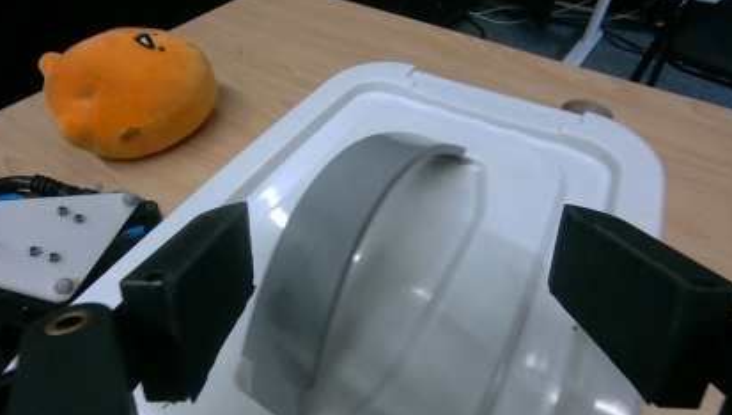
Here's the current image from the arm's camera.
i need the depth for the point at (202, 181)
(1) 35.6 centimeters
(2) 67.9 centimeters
1

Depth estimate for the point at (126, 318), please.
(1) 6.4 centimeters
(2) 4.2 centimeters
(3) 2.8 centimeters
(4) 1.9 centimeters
1

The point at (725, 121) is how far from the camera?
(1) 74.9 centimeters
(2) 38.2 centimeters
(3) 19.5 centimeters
2

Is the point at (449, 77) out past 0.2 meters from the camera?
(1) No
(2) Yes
2

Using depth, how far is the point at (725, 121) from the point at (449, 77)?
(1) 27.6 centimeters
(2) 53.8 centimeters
1

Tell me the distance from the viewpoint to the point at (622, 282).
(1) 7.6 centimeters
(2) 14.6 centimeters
1

